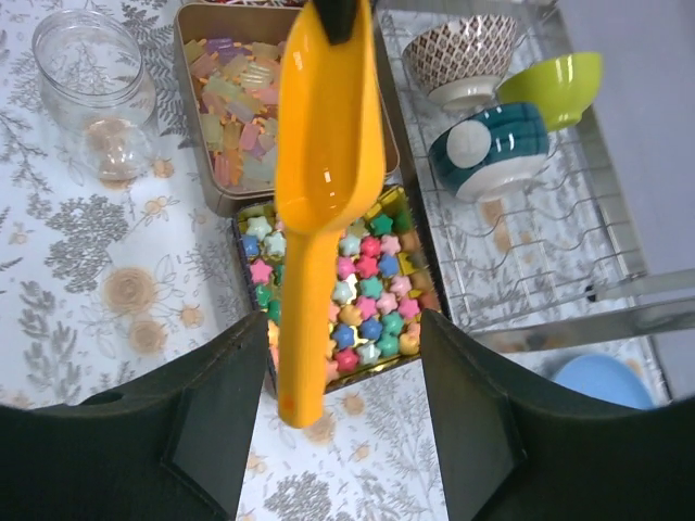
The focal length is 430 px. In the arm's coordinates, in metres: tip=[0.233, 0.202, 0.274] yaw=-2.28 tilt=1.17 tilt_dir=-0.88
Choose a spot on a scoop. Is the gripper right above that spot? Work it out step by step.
Scoop: at (329, 174)
Where the gripper would land: (283, 341)
Error right in the image ≈ 0.010 m
Error up in the image ≈ 0.081 m
Image right, in the arm's axes = (cos(yaw), sin(yaw)) = (cos(-2.28), sin(-2.28)) = (-0.651, -0.759)
Image up, in the arm's axes = (-sin(yaw), cos(yaw)) = (0.759, -0.651)
Move = error right × image right + error up × image up = 0.010 × (-0.651, -0.759) + 0.081 × (0.759, -0.651) = (0.055, -0.060) m
Target = tip + move = (0.233, 0.202) + (0.055, -0.060) = (0.288, 0.142) m
Length of the move = √(0.055² + (-0.060)²) = 0.081 m
Lined up (within 0.02 m)? 0.081 ≥ 0.02, so no
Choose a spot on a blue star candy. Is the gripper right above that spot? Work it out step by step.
Blue star candy: at (343, 335)
Where the gripper would land: (283, 341)
Error right in the image ≈ 0.092 m
Error up in the image ≈ 0.021 m
Image right, in the arm's axes = (cos(yaw), sin(yaw)) = (cos(-2.28), sin(-2.28)) = (-0.651, -0.759)
Image up, in the arm's axes = (-sin(yaw), cos(yaw)) = (0.759, -0.651)
Move = error right × image right + error up × image up = 0.092 × (-0.651, -0.759) + 0.021 × (0.759, -0.651) = (-0.044, -0.083) m
Target = tip + move = (0.233, 0.202) + (-0.044, -0.083) = (0.189, 0.119) m
Length of the move = √((-0.044)² + (-0.083)²) = 0.094 m
Lined up (within 0.02 m)? 0.094 ≥ 0.02, so no
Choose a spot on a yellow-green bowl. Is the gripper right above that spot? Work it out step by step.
Yellow-green bowl: at (563, 84)
Where the gripper would land: (283, 341)
Error right in the image ≈ 0.293 m
Error up in the image ≈ 0.279 m
Image right, in the arm's axes = (cos(yaw), sin(yaw)) = (cos(-2.28), sin(-2.28)) = (-0.651, -0.759)
Image up, in the arm's axes = (-sin(yaw), cos(yaw)) = (0.759, -0.651)
Move = error right × image right + error up × image up = 0.293 × (-0.651, -0.759) + 0.279 × (0.759, -0.651) = (0.021, -0.404) m
Target = tip + move = (0.233, 0.202) + (0.021, -0.404) = (0.254, -0.202) m
Length of the move = √(0.021² + (-0.404)²) = 0.405 m
Lined up (within 0.02 m)? 0.405 ≥ 0.02, so no
